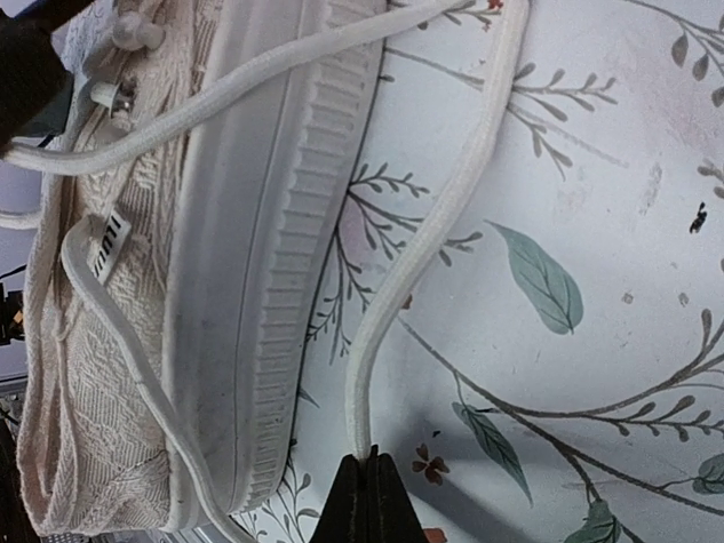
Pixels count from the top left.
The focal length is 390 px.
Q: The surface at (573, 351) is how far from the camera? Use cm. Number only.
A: 6.9
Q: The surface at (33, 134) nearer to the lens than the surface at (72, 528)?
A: no
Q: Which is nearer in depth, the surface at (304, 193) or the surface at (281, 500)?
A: surface at (304, 193)
